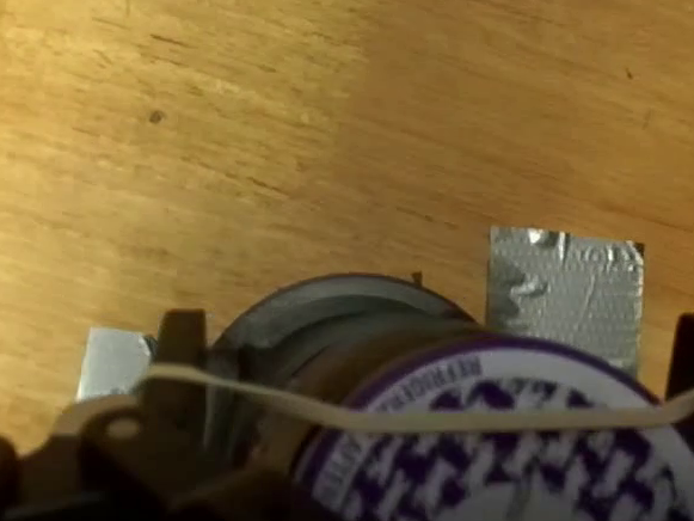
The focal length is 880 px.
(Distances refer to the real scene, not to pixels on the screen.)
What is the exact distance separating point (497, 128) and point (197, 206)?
0.095 m

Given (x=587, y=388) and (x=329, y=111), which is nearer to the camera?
(x=587, y=388)

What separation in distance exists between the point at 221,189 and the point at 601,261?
0.383ft

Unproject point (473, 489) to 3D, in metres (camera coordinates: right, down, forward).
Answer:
(0.017, 0.031, 0.122)

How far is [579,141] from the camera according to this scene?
275mm

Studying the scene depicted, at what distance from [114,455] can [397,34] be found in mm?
194

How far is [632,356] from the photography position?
10.68 inches

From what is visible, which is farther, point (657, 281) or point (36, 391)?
point (657, 281)

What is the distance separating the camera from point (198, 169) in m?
0.257

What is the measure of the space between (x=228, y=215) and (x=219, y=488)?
0.168 m

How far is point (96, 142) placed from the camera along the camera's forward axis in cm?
25.3

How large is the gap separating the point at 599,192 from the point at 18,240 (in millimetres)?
175

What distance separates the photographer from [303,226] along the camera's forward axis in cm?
26.0

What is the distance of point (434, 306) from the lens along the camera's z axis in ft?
0.841

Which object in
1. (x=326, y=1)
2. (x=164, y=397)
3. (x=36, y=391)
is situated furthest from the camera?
(x=326, y=1)

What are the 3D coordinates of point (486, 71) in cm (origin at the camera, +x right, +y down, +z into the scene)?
(4.3, -5.9, 27.2)

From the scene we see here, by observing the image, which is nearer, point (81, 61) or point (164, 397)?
point (164, 397)

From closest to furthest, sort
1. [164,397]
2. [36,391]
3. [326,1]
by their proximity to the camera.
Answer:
[164,397], [36,391], [326,1]

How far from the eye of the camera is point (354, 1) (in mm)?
267

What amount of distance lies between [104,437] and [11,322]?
15.3cm

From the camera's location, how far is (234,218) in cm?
25.8

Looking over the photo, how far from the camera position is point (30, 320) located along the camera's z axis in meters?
0.247

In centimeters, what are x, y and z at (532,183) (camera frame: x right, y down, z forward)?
(5.6, -2.4, 27.2)
